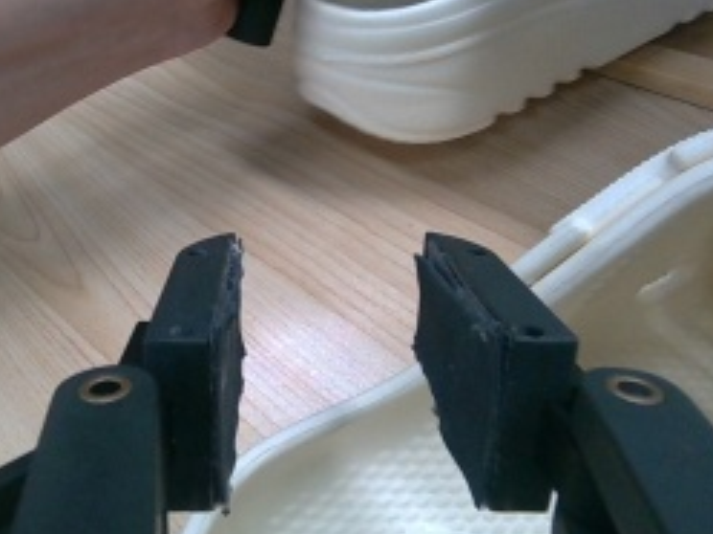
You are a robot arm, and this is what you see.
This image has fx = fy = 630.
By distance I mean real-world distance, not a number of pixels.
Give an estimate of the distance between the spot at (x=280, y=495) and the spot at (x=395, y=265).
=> 110 mm.
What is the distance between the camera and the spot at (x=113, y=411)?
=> 64 mm.
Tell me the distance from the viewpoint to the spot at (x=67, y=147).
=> 297 mm.
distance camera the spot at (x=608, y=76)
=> 295 mm.
